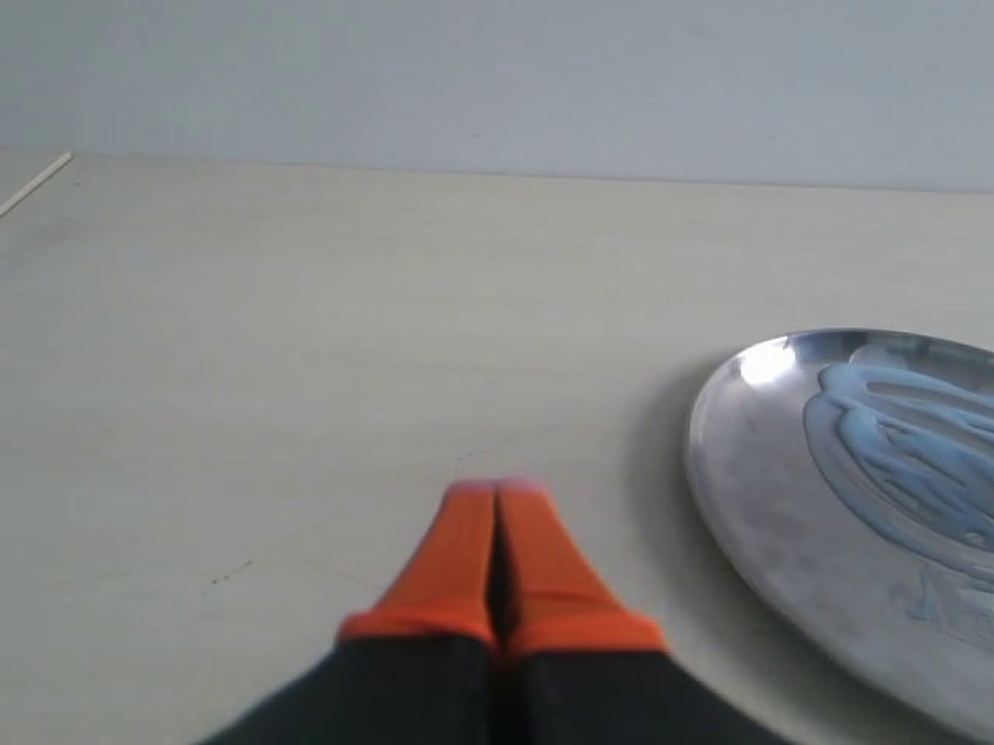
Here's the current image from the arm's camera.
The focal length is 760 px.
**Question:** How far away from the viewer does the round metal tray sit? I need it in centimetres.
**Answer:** Looks like 36.3 cm.

